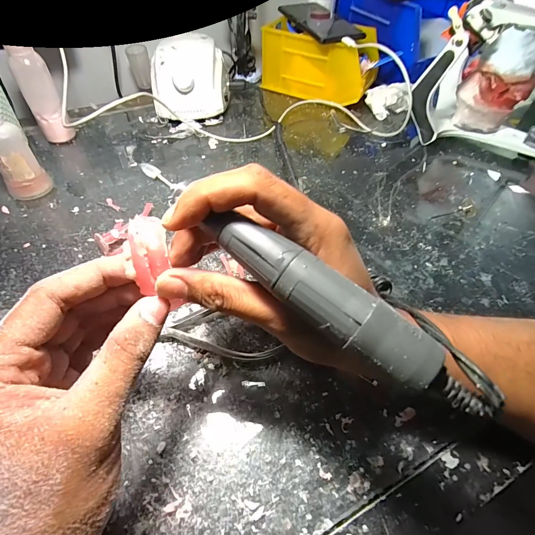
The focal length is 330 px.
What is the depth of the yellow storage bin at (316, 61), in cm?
52.8
